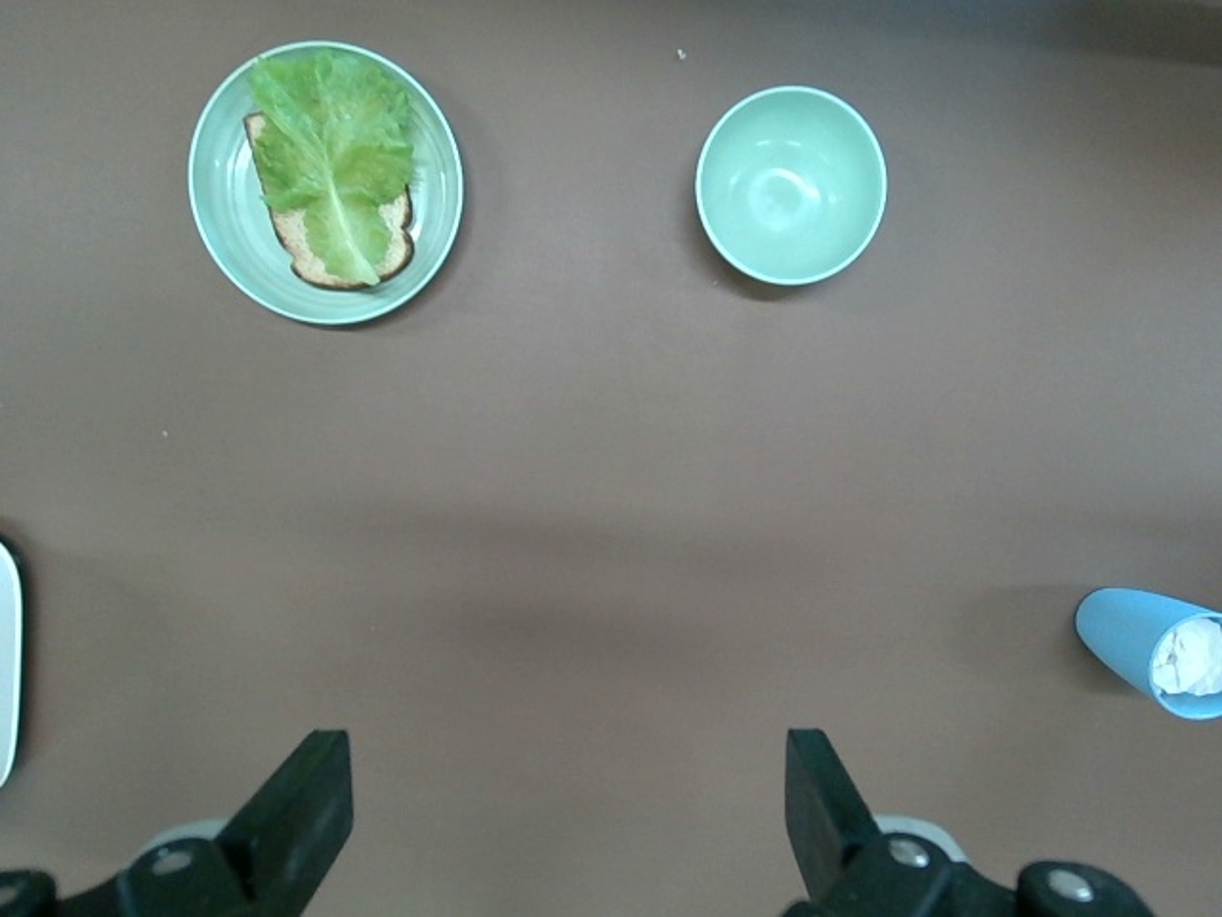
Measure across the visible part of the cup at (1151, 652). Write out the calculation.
True size: about 7.2 cm
Edge pixels: (1141, 691), (1167, 597)
Size in pixels = sqrt((1167 - 1141)^2 + (691 - 597)^2) = 98 px
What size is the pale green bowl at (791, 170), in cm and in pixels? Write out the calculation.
True size: about 13.4 cm
Edge pixels: (790, 86), (790, 283)
Size in pixels = 283 - 86 = 197 px
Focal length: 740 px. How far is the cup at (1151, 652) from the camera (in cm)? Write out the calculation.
Distance from the camera = focal length * true size / size in pixels = 740 * 7.2 / 98 = 54.4 cm
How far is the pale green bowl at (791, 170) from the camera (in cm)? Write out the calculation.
Distance from the camera = focal length * true size / size in pixels = 740 * 13.4 / 197 = 50.3 cm
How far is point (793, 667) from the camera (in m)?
0.614
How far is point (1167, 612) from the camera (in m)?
0.524
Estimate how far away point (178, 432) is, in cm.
58.1
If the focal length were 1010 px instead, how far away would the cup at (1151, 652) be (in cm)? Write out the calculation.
Distance from the camera = focal length * true size / size in pixels = 1010 * 7.2 / 98 = 74.2 cm
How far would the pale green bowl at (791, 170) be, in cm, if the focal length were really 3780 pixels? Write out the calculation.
Distance from the camera = focal length * true size / size in pixels = 3780 * 13.4 / 197 = 257.1 cm
